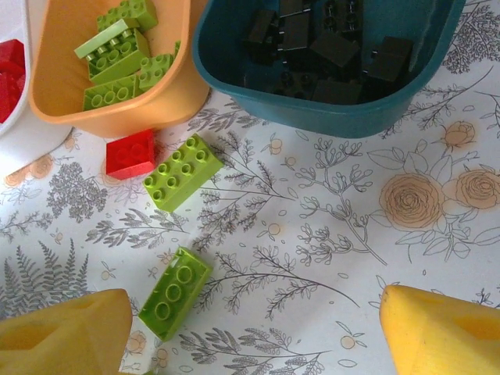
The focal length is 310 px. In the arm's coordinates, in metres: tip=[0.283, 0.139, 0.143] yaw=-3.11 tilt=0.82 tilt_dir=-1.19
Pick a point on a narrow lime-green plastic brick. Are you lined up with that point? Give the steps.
Narrow lime-green plastic brick: pixel (170, 301)
Where the gripper would land, going straight down: (319, 294)
Gap right in the image ~ -0.109 m
Gap up in the image ~ -0.004 m
Image right, in the arm's axes = (cos(yaw), sin(yaw)) = (cos(-3.11), sin(-3.11)) = (-1.000, -0.032)
Image up, in the arm's axes = (-sin(yaw), cos(yaw)) = (0.032, -1.000)
Move = gap right * image right + gap up * image up = -0.109 * (-1.000, -0.032) + (-0.004) * (0.032, -1.000) = (0.109, 0.007) m
Target = tip + move = (0.283, 0.139) + (0.109, 0.007) = (0.392, 0.146) m
Distance to move = sqrt(0.109**2 + 0.007**2) = 0.109 m
Lined up (within 0.02 m)? 0.109 >= 0.02, so no
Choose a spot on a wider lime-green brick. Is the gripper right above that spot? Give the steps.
Wider lime-green brick: pixel (141, 12)
Where the gripper would land, going straight down: (319, 294)
Gap right in the image ~ -0.152 m
Gap up in the image ~ 0.277 m
Image right, in the arm's axes = (cos(yaw), sin(yaw)) = (cos(-3.11), sin(-3.11)) = (-1.000, -0.032)
Image up, in the arm's axes = (-sin(yaw), cos(yaw)) = (0.032, -1.000)
Move = gap right * image right + gap up * image up = -0.152 * (-1.000, -0.032) + 0.277 * (0.032, -1.000) = (0.161, -0.272) m
Target = tip + move = (0.283, 0.139) + (0.161, -0.272) = (0.444, -0.133) m
Distance to move = sqrt(0.161**2 + (-0.272)**2) = 0.316 m
Lined up (within 0.02 m)? 0.316 >= 0.02, so no
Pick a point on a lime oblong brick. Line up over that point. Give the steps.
Lime oblong brick: pixel (126, 23)
Where the gripper would land, going straight down: (319, 294)
Gap right in the image ~ -0.156 m
Gap up in the image ~ 0.249 m
Image right, in the arm's axes = (cos(yaw), sin(yaw)) = (cos(-3.11), sin(-3.11)) = (-1.000, -0.032)
Image up, in the arm's axes = (-sin(yaw), cos(yaw)) = (0.032, -1.000)
Move = gap right * image right + gap up * image up = -0.156 * (-1.000, -0.032) + 0.249 * (0.032, -1.000) = (0.164, -0.244) m
Target = tip + move = (0.283, 0.139) + (0.164, -0.244) = (0.447, -0.105) m
Distance to move = sqrt(0.164**2 + (-0.244)**2) = 0.294 m
Lined up to begin with (within 0.02 m)? 0.294 >= 0.02, so no
